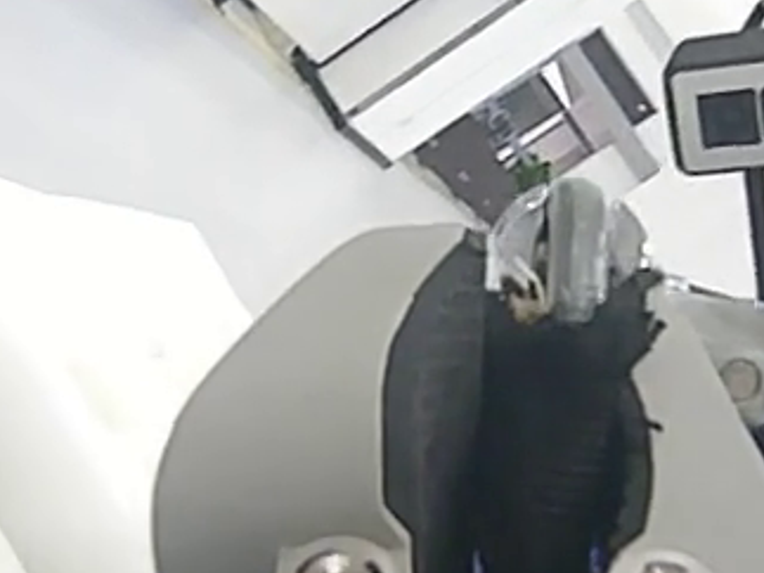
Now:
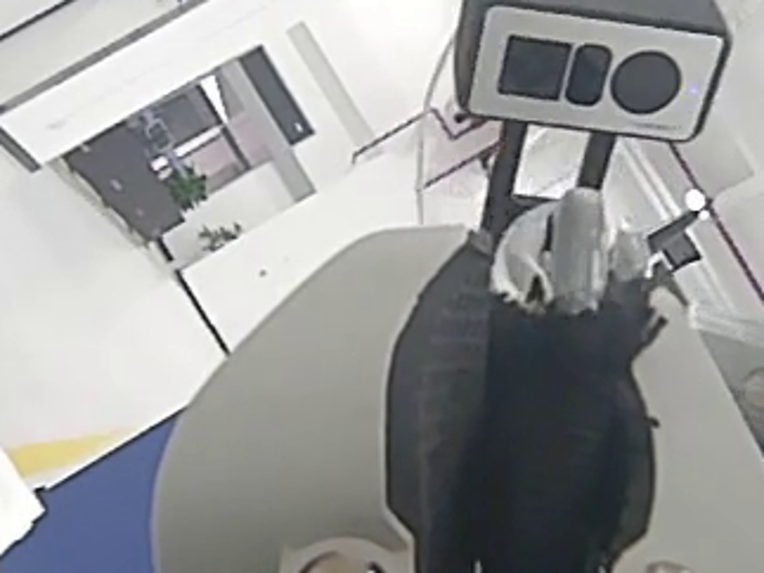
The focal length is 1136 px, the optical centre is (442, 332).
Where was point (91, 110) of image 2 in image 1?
[436, 105]
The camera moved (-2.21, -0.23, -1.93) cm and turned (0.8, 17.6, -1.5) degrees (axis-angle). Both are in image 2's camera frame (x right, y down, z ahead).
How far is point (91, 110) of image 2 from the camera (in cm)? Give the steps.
In image 1: (436, 105)
Lens distortion: small
Corrected for the turn = (436, 105) rotated by (-0.8, -17.6, 1.5) degrees = (82, 106)
Shift in x = 82 − 91 = -9 px, too small to triangulate
Estimated depth ≈ 544.1 cm
